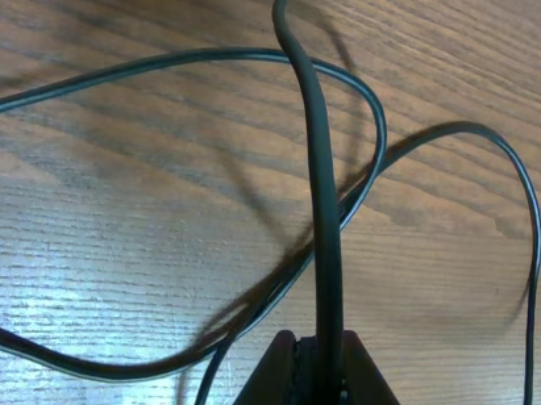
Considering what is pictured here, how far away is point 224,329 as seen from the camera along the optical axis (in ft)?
0.696

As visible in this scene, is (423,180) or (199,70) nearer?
(199,70)

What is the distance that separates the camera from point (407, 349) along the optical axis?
251 millimetres

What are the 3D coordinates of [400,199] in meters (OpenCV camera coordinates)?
(0.073, -0.002, 0.233)

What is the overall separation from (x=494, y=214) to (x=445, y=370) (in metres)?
0.105

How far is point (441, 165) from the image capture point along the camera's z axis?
0.239m

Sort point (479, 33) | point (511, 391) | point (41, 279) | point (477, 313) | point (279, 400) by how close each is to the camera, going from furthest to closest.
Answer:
point (511, 391) > point (477, 313) > point (479, 33) > point (41, 279) > point (279, 400)

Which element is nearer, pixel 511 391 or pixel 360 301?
pixel 360 301

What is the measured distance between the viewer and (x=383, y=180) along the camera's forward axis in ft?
0.746

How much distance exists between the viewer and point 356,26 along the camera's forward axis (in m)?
0.209

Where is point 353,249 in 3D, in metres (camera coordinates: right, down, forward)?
(0.045, 0.025, 0.229)

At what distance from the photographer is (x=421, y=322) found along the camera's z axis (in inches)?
9.91

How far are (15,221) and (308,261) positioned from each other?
128 millimetres

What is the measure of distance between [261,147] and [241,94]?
2.6cm

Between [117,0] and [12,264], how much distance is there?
11.3 cm

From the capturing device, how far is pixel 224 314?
0.211 m

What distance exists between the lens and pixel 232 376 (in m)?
0.218

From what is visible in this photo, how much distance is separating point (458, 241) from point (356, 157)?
0.297 feet

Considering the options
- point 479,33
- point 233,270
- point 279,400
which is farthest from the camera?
point 479,33

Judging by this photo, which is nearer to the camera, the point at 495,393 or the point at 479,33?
the point at 479,33

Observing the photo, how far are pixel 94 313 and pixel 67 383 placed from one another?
3.2cm

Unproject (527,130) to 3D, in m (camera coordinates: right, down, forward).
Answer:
(0.164, -0.046, 0.255)

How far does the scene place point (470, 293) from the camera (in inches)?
10.27
